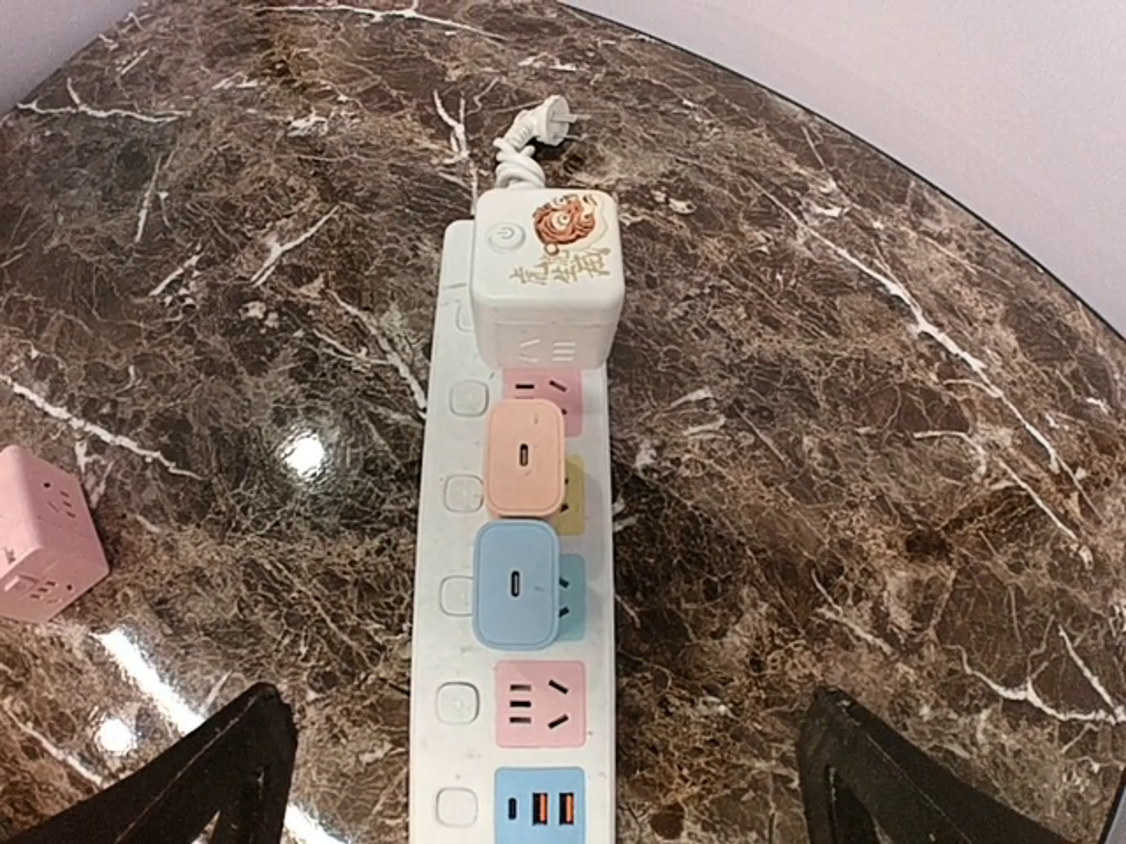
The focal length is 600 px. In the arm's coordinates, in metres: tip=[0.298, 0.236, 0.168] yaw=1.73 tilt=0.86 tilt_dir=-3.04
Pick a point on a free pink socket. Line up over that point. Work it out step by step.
Free pink socket: pixel (53, 558)
Going straight down, the gripper lands at: (528, 699)
Offset right in the image ~ -0.214 m
Offset up in the image ~ 0.038 m
Image right, in the arm's axes = (cos(yaw), sin(yaw)) = (cos(1.73), sin(1.73)) = (-0.159, 0.987)
Image up, in the arm's axes = (-sin(yaw), cos(yaw)) = (-0.987, -0.159)
Move = offset right * image right + offset up * image up = -0.214 * (-0.159, 0.987) + 0.038 * (-0.987, -0.159) = (-0.003, -0.217) m
Target = tip + move = (0.298, 0.236) + (-0.003, -0.217) = (0.295, 0.019) m
Length of the move = sqrt((-0.003)**2 + (-0.217)**2) = 0.217 m
Already lined up (within 0.02 m)? 0.217 >= 0.02, so no
